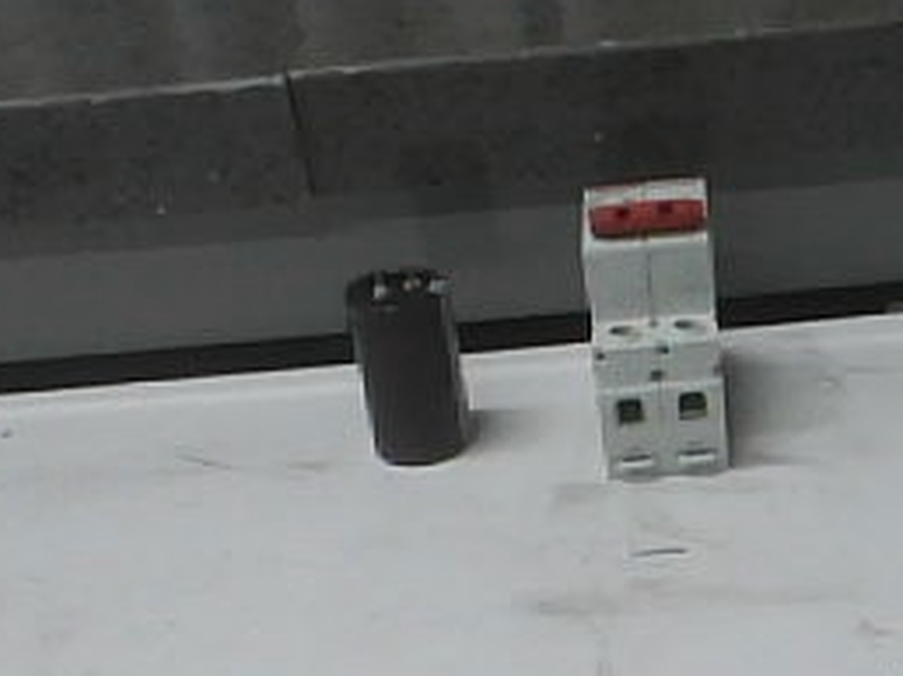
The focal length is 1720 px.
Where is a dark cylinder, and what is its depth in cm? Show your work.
Location: (407, 369)
Edge pixels: (393, 272), (426, 465)
Size in the image = sqrt((426 - 393)^2 + (465 - 272)^2) = 196 px
Actual size: about 5.6 cm
Depth = focal length * actual size / size in the image = 1720 * 5.6 / 196 = 49.1 cm
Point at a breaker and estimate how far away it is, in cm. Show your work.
Location: (659, 330)
Edge pixels: (641, 185), (667, 474)
Size in the image = sqrt((667 - 641)^2 + (474 - 185)^2) = 290 px
Actual size: about 8.0 cm
Depth = focal length * actual size / size in the image = 1720 * 8.0 / 290 = 47.4 cm
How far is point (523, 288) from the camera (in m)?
0.562
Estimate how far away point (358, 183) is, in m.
0.533
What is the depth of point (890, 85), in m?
0.516
